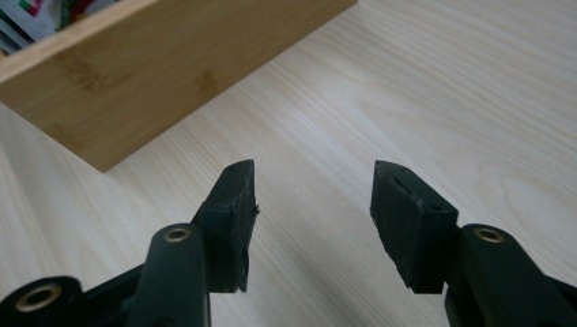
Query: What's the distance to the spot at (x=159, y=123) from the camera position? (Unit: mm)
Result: 183mm.
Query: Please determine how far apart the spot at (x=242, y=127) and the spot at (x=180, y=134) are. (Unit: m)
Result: 0.040m.
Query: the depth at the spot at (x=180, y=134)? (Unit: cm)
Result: 18.9cm.
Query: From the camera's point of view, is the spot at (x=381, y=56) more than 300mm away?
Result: No.
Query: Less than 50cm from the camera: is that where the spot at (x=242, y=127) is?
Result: Yes.
